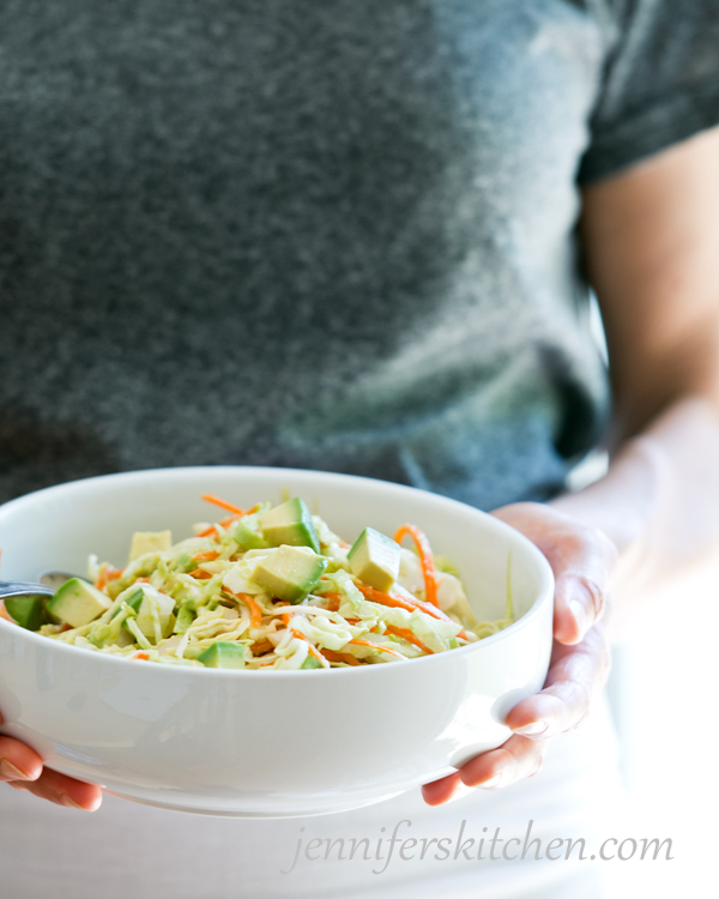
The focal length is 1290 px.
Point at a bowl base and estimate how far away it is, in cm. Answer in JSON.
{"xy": [251, 814], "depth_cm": 41.4}
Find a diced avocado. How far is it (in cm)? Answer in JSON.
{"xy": [290, 572], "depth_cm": 44.9}
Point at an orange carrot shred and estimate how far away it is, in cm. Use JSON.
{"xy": [422, 559], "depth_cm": 49.8}
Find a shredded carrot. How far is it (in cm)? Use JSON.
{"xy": [405, 604], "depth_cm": 46.1}
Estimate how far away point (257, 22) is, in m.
0.582
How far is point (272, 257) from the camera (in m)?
0.598
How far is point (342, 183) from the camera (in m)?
0.596
